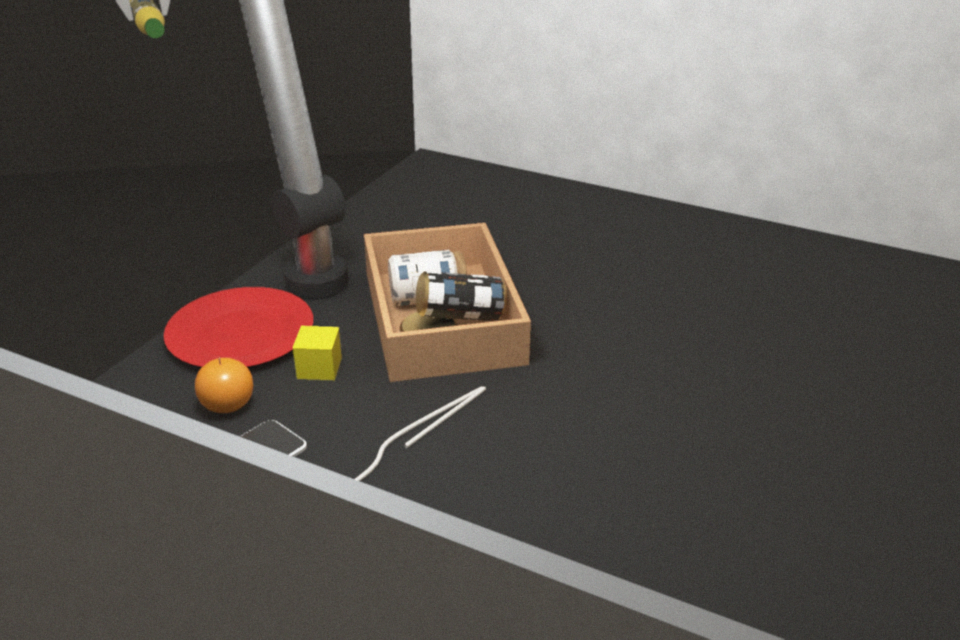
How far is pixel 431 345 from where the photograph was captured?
1284 millimetres

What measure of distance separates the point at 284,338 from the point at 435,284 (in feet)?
0.80

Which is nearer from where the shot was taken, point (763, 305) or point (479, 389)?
point (479, 389)

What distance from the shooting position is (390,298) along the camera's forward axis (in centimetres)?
148.0

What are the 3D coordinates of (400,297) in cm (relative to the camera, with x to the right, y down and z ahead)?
(-12.1, -3.4, 142.2)

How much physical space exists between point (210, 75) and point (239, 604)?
3.24 metres

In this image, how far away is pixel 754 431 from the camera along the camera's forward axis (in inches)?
47.94

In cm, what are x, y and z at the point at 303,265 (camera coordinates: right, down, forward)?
(-27.8, -8.6, 147.2)

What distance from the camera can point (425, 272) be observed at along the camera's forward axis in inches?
52.60

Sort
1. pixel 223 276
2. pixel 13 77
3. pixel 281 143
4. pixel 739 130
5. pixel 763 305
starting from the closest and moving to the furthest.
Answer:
pixel 281 143 < pixel 763 305 < pixel 739 130 < pixel 223 276 < pixel 13 77

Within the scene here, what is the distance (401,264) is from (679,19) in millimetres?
661

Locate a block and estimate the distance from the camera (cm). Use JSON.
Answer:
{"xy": [317, 353], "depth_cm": 128.2}

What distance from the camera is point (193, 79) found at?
12.074 ft

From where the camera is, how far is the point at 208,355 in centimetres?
134.1

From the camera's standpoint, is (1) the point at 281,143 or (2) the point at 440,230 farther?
(2) the point at 440,230

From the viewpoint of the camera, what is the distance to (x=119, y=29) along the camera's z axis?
3.53 m

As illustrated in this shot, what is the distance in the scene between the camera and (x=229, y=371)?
121.3cm

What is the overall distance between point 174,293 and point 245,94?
109.8 centimetres

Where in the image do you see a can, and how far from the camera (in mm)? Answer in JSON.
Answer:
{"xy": [460, 296], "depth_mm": 1329}
